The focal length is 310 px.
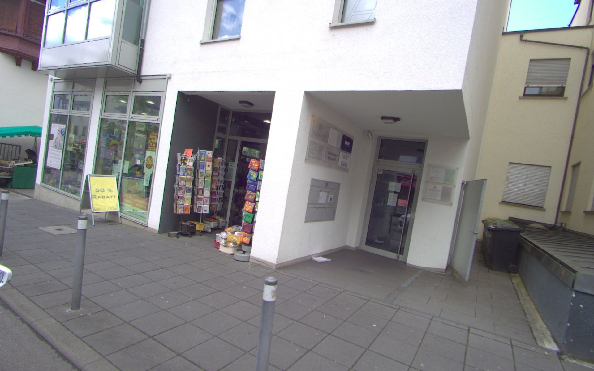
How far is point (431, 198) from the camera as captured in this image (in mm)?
6784

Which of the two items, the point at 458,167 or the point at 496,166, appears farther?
the point at 496,166

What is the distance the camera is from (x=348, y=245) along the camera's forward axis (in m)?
7.74

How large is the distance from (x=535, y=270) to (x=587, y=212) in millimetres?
4398

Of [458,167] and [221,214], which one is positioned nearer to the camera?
[458,167]

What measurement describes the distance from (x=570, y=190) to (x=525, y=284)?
22.9 feet

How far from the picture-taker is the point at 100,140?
8436 millimetres

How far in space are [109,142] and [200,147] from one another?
1753 centimetres

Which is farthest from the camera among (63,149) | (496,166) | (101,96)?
(496,166)

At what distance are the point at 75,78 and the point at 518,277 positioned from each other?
12799 millimetres

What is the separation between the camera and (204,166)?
7.06 m

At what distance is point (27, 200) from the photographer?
1003 centimetres

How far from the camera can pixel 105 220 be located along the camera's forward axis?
782 centimetres

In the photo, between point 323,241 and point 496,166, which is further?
point 496,166

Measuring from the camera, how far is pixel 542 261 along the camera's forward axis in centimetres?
499

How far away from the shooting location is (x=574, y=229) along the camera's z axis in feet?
29.5

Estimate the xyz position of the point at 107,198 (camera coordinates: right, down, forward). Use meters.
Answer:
(-4.64, 0.12, 7.42)

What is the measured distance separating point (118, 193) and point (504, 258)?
31.1 feet

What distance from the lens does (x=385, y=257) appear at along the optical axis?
24.6 ft

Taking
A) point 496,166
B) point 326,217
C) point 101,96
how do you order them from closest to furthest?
point 326,217 < point 101,96 < point 496,166

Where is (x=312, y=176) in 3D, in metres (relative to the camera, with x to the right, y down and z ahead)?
(0.27, -0.31, 5.69)

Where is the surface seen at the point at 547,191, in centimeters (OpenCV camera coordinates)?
(933, -8, 1142)

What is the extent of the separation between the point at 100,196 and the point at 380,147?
22.9 ft
